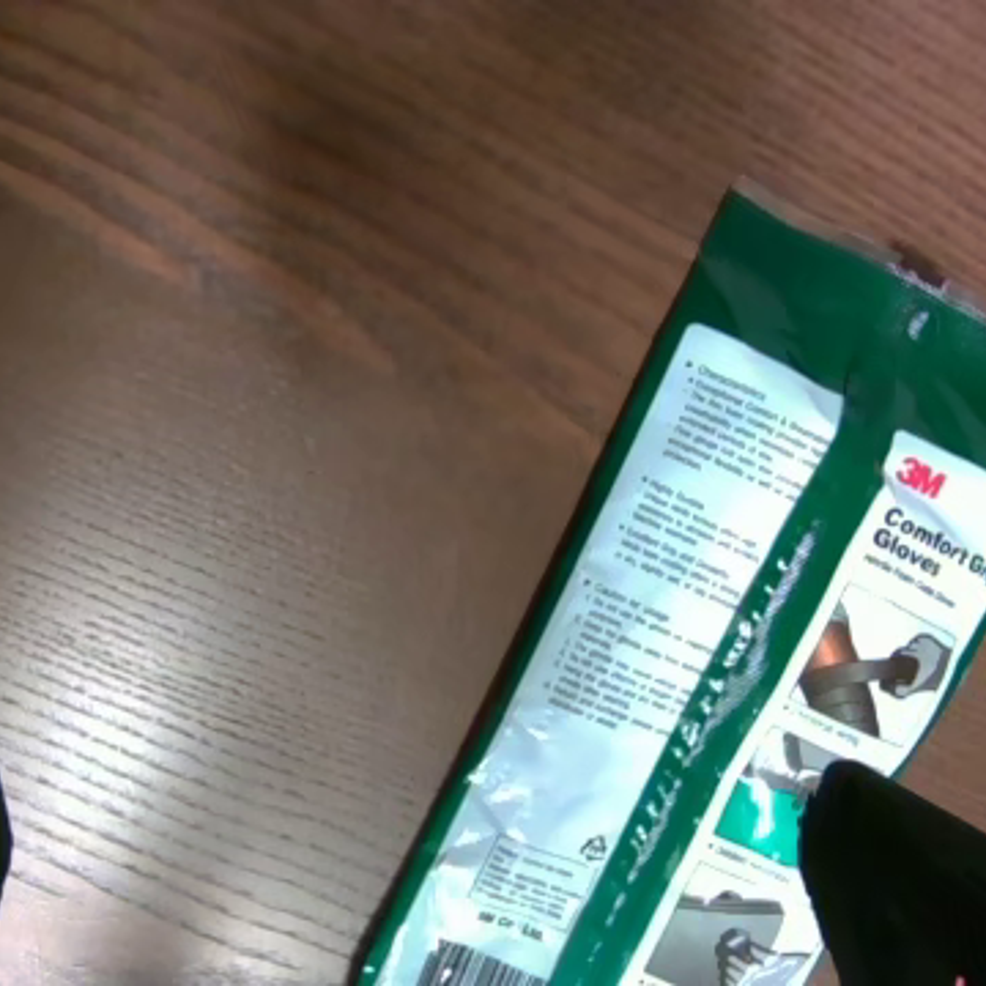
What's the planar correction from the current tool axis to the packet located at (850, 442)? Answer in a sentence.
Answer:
The alignment correction needed for the packet located at (850, 442) in the tool frame is 130 mm right and 26 mm down.
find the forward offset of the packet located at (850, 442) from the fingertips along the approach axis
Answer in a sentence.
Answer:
In the gripper's forward direction, the gap from the tips to the packet located at (850, 442) measures 165 mm.
